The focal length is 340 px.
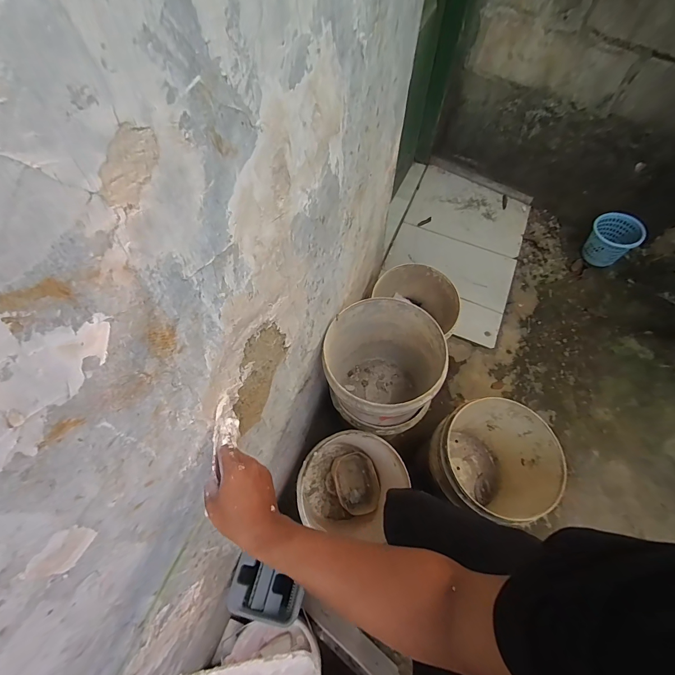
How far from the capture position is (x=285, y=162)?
1.275ft

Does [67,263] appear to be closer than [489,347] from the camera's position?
Yes

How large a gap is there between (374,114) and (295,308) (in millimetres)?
398

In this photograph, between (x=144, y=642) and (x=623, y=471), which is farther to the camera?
(x=623, y=471)

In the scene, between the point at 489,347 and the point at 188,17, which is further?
the point at 489,347

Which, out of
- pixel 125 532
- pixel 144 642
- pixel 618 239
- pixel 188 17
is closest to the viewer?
pixel 188 17

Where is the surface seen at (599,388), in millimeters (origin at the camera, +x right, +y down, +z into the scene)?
(1188, 230, 1551)

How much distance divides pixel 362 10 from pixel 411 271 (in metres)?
0.906

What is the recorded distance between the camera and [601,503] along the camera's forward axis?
1.355 metres

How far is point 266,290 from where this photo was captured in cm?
46.9

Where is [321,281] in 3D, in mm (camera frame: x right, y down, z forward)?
(-33, -117, 708)

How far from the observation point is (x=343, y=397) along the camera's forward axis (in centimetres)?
84.2

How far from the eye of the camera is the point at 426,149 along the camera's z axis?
6.649 feet

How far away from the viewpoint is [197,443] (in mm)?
439

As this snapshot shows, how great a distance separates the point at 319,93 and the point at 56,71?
31.6 cm

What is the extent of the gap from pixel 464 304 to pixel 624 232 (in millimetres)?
914

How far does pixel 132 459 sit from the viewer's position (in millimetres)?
324

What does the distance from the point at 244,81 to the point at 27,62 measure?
0.169 metres

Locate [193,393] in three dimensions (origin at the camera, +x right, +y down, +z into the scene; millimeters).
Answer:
(-162, 63, 384)

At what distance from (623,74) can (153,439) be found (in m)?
2.040

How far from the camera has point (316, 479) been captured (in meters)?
1.294

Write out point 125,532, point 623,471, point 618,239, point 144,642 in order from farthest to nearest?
1. point 618,239
2. point 623,471
3. point 144,642
4. point 125,532

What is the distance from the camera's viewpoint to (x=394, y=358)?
49.61 inches
